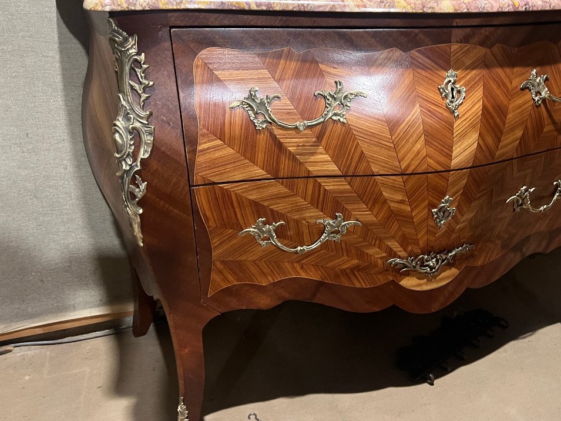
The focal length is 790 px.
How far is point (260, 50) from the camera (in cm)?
143.8
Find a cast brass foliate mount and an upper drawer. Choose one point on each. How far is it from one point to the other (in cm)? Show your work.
Cast brass foliate mount: at (131, 122), depth ≈ 140.1 cm
Upper drawer: at (391, 96), depth ≈ 151.9 cm
Gap across the image ≈ 47.0 cm
Depth gap = 151.9 − 140.1 = 11.8 cm
Straight-line distance = √(gap across the image² + depth gap²) = √(47.0² + 11.8²) = 48.5 cm
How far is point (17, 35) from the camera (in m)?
1.793
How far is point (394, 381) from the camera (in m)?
1.964
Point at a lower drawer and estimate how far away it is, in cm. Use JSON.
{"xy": [390, 221], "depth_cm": 160.8}
